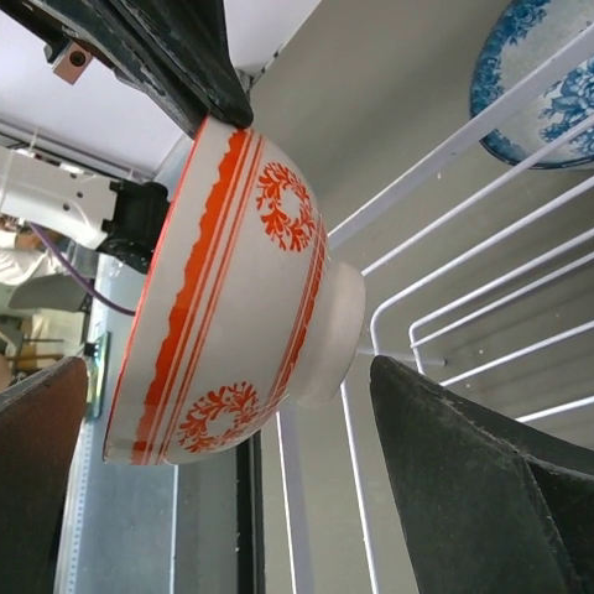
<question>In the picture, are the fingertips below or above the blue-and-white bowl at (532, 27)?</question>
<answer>below</answer>
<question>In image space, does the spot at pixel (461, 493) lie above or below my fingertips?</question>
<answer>below</answer>
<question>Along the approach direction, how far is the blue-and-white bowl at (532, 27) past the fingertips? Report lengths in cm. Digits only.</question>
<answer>19.4</answer>
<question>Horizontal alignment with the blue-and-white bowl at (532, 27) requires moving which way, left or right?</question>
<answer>right</answer>
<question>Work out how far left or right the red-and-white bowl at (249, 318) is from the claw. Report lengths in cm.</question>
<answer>0.6 to the right</answer>
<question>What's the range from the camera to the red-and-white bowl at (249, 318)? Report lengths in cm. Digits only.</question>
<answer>10.9</answer>
